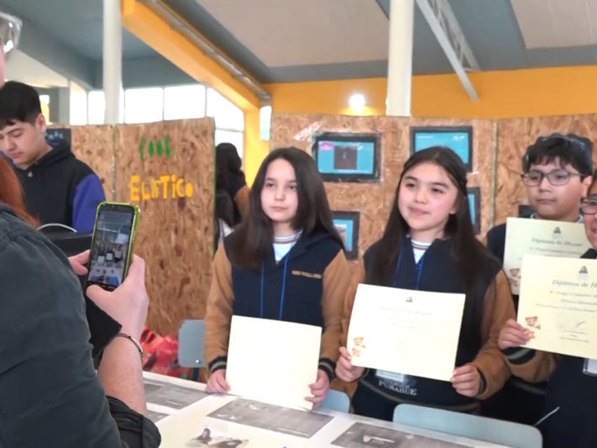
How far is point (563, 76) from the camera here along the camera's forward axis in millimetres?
9654

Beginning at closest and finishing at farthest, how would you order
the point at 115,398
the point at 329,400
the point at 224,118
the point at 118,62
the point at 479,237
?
the point at 115,398 < the point at 329,400 < the point at 479,237 < the point at 118,62 < the point at 224,118

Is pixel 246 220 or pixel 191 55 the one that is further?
pixel 191 55

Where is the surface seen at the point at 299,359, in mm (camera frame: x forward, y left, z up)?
(1754, -2, -404)

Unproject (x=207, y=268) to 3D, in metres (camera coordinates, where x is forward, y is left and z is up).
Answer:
(4.36, 0.68, -0.33)

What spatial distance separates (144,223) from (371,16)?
222 inches

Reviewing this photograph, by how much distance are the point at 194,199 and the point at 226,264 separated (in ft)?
7.25

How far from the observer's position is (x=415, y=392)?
6.23 feet

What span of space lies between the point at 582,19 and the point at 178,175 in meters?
6.54

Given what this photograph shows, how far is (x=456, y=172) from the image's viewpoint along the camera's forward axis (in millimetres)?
2011

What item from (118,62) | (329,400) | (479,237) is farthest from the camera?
(118,62)

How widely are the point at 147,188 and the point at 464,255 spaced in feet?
10.9

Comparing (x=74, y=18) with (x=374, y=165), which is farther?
(x=74, y=18)

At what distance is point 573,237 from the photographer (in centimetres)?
195

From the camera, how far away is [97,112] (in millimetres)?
12860

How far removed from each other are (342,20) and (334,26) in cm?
21

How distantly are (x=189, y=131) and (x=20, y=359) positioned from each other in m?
3.96

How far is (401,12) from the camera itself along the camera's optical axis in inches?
195

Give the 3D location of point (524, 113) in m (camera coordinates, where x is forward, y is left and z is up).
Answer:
(10.00, -3.80, 1.87)

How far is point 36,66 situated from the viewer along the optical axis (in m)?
11.3

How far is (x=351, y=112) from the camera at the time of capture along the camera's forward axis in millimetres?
11255

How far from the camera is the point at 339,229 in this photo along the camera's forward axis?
4.08m
